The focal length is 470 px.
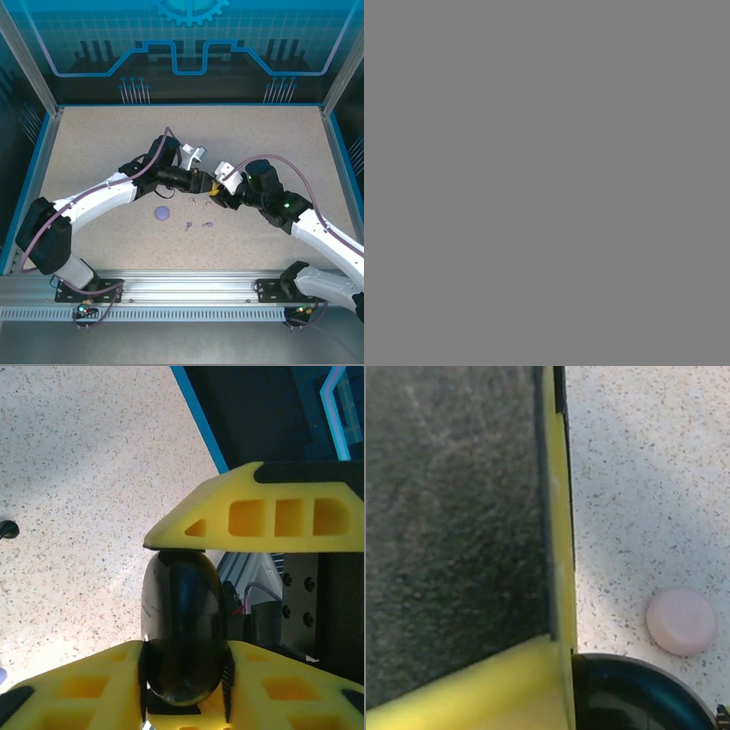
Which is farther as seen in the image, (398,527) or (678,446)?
(678,446)

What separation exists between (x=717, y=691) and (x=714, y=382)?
0.33 meters

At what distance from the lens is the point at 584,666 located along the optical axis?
76 mm

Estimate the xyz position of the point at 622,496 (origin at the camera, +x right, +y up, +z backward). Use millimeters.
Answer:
(61, 42, -381)

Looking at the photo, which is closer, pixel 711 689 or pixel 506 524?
pixel 506 524

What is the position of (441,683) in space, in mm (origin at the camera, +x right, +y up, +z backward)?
(-10, -13, -45)

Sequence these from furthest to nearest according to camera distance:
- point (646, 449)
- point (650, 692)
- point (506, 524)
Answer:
point (646, 449) → point (650, 692) → point (506, 524)

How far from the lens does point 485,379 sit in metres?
0.04

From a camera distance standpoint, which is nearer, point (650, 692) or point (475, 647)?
point (475, 647)

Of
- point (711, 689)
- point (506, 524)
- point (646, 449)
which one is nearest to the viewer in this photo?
point (506, 524)

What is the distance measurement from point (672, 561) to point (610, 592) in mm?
59

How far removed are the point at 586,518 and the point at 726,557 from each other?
11.6 cm

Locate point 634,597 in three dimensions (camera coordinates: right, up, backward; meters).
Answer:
(0.063, -0.036, -0.333)

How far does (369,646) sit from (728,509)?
1.263 feet

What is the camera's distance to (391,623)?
0.148 feet

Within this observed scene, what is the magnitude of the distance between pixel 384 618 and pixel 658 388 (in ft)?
1.53

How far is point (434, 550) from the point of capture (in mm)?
44

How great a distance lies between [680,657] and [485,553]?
29.6 centimetres

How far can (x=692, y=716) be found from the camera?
7.1 cm

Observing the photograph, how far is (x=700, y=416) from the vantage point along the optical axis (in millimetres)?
447

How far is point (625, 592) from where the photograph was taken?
33.4 cm

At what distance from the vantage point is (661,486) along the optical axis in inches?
15.44

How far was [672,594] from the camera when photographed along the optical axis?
0.32 metres
